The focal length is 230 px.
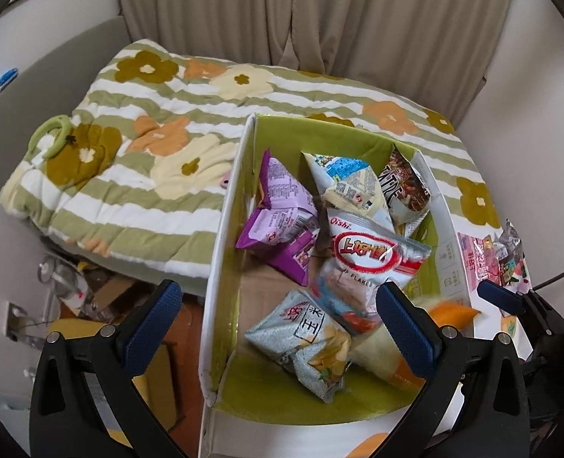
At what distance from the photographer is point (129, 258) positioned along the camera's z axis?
455mm

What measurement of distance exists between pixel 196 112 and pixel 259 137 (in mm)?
601

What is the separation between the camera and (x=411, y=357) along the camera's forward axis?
0.069 meters

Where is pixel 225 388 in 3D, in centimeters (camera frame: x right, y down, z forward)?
(-4.2, 12.1, 14.0)

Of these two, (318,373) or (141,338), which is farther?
(318,373)

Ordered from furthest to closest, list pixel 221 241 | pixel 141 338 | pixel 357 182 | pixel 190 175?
1. pixel 190 175
2. pixel 357 182
3. pixel 221 241
4. pixel 141 338

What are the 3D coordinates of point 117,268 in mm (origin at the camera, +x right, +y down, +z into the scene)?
(-484, 122, 551)

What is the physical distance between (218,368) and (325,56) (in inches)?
52.85

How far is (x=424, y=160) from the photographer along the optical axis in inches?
10.77

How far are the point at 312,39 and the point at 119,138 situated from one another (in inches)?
38.46

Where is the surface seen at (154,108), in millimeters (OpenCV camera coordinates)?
(-461, -432, 661)

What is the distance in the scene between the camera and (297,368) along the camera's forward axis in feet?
0.577

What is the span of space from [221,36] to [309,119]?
1.195m

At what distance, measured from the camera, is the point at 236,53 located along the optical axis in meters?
1.019

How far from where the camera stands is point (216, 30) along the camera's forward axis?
2.895ft

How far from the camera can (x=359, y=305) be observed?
7.77 inches

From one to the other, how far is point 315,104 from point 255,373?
36.67 inches

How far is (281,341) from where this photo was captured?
173 millimetres

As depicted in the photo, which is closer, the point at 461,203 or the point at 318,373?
the point at 318,373

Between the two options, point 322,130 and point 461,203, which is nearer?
point 322,130

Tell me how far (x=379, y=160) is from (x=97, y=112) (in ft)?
2.973

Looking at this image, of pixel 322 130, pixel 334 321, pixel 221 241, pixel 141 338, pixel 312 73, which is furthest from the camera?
pixel 312 73

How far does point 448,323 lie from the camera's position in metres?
0.158
